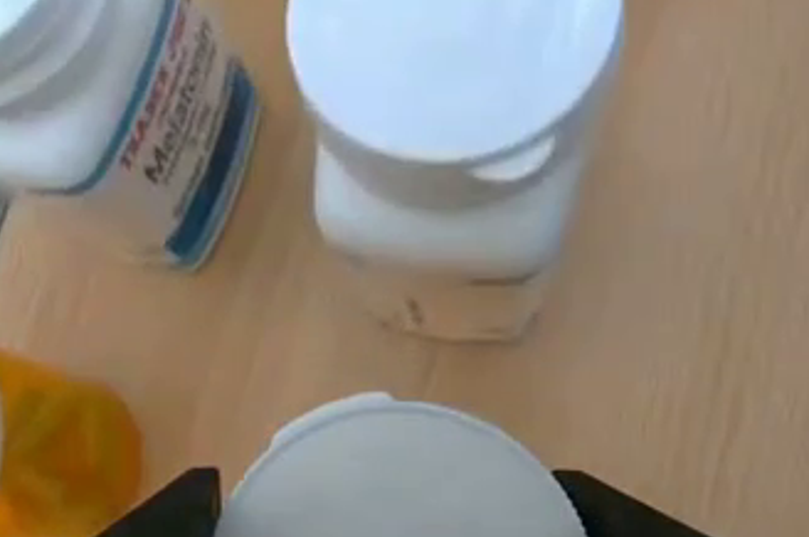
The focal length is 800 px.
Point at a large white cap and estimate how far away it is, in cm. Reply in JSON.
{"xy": [455, 23], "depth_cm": 9.2}
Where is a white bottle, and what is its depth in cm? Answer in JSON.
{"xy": [33, 28], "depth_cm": 10.8}
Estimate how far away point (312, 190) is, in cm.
18.1
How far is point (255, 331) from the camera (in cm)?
17.9
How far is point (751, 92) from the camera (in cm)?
16.3
